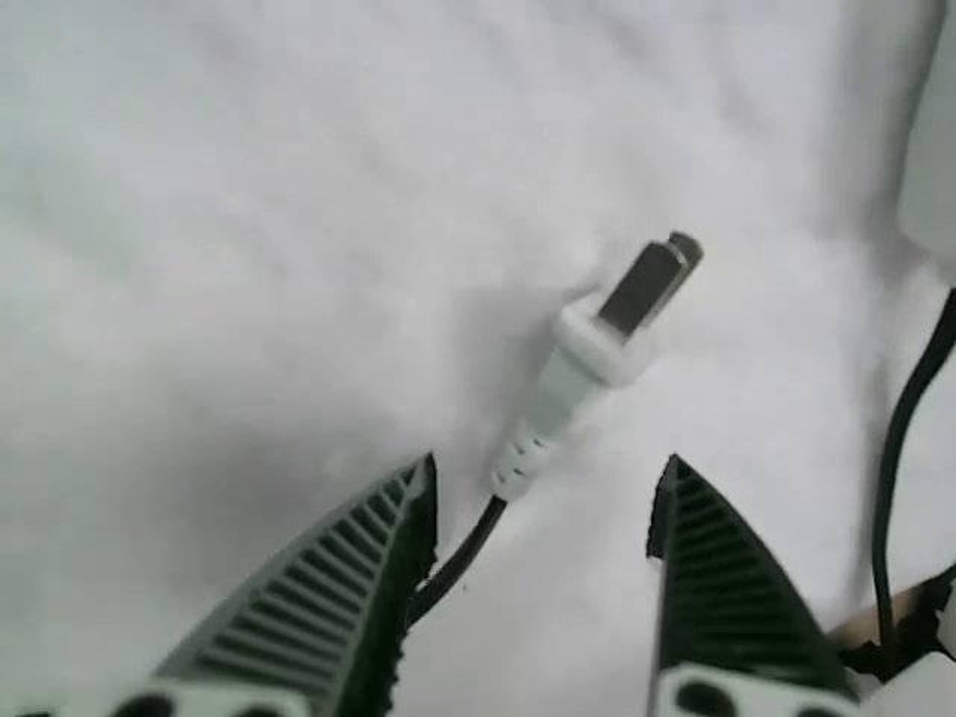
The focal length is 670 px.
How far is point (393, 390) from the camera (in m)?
0.115
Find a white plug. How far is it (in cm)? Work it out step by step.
Location: (602, 350)
Endpoints: (554, 328), (615, 388)
Apparent size = sqrt((615 - 554)**2 + (388 - 328)**2) = 86 px
Real size ~ 1.4 cm
Distance from the camera = focal length * real size / apparent size = 670 * 1.4 / 86 = 10.9 cm
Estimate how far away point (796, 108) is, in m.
0.102
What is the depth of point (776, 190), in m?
0.109
